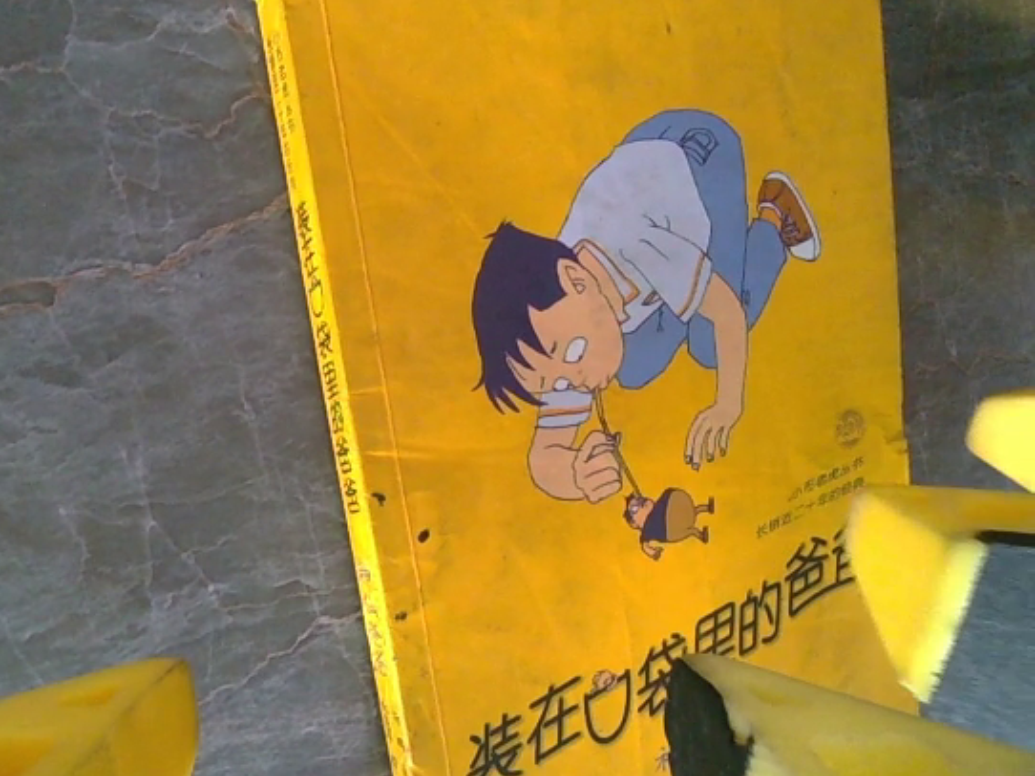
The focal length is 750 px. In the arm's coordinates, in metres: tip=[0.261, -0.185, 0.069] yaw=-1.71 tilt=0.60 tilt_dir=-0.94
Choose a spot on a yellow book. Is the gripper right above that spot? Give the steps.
Yellow book: pixel (591, 195)
Going straight down, the gripper lands at: (295, 584)
Offset right in the picture ≈ 0.059 m
Offset up in the picture ≈ 0.077 m
Picture right, in the arm's axes = (cos(yaw), sin(yaw)) = (cos(-1.71), sin(-1.71)) = (-0.139, -0.990)
Picture up, in the arm's axes = (-sin(yaw), cos(yaw)) = (0.990, -0.139)
Move = offset right · picture right + offset up · picture up = 0.059 · (-0.139, -0.990) + 0.077 · (0.990, -0.139) = (0.068, -0.069) m
New position = tip + move = (0.261, -0.185) + (0.068, -0.069) = (0.329, -0.254) m
Distance to move = √(0.068² + (-0.069)²) = 0.097 m
Lined up (within 0.02 m)? 0.097 ≥ 0.02, so no
